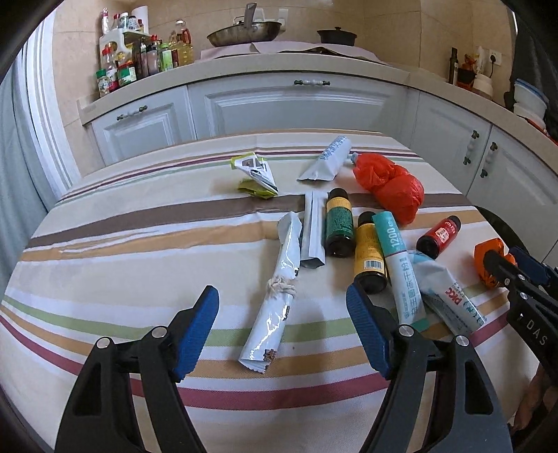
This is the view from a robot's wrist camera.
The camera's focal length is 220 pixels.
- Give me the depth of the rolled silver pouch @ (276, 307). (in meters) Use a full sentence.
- In camera coordinates, the rolled silver pouch @ (276, 307) has a depth of 0.12m.
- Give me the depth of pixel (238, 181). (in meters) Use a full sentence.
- In camera coordinates, pixel (238, 181) has a depth of 0.25m.
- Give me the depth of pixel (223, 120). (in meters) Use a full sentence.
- In camera coordinates, pixel (223, 120) has a depth of 0.61m.
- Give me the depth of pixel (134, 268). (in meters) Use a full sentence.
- In camera coordinates, pixel (134, 268) has a depth of 0.15m.
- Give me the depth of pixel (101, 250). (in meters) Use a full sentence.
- In camera coordinates, pixel (101, 250) has a depth of 0.17m.
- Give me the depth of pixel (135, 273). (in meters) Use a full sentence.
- In camera coordinates, pixel (135, 273) has a depth of 0.15m.
